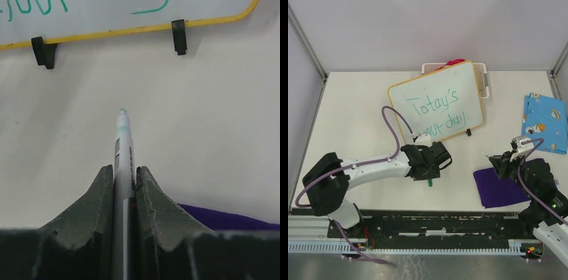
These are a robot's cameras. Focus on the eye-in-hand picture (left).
I need the depth offset of the grey marker near (123, 142) relative to point (140, 175), please.
approximately 4.2 cm
In this picture, how far from the camera is point (49, 39)?
approximately 35.7 cm
In this picture, how far from the camera is point (100, 234)?
approximately 7.6 cm
The grey marker near (123, 142) is how far from point (15, 239)?
approximately 13.9 cm
How far is point (47, 19) from me, looking through this camera?
approximately 34.5 cm
how far is point (49, 39) from point (140, 175) in real life
approximately 28.1 cm
Could you work out the distance between point (40, 114) and point (47, 19)?
approximately 10.4 cm
